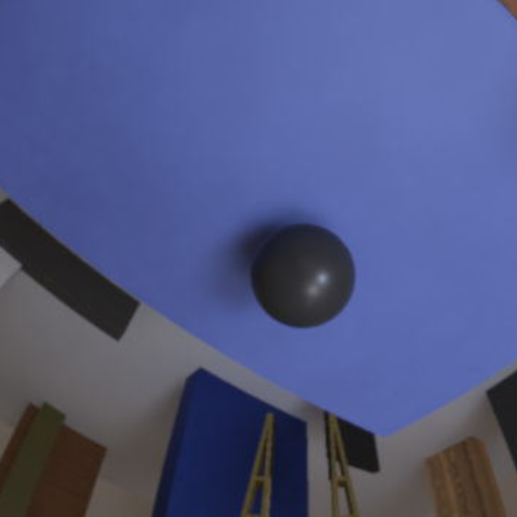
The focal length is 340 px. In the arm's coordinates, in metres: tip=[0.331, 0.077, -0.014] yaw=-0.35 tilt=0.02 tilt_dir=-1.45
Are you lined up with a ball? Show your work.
Ball: at (302, 276)
Going straight down, the gripper lands at: (300, 306)
Offset right in the image ≈ 0.002 m
Offset up in the image ≈ 0.016 m
Image right, in the arm's axes = (cos(yaw), sin(yaw)) = (cos(-0.35), sin(-0.35)) = (0.939, -0.343)
Image up, in the arm's axes = (-sin(yaw), cos(yaw)) = (0.343, 0.939)
Move = offset right * image right + offset up * image up = 0.002 * (0.939, -0.343) + 0.016 * (0.343, 0.939) = (0.007, 0.014) m
Target = tip + move = (0.331, 0.077) + (0.007, 0.014) = (0.338, 0.091) m
Distance to move = sqrt(0.007^2 + 0.014^2) = 0.016 m
Lined up (within 0.02 m)? 0.016 < 0.02, so yes
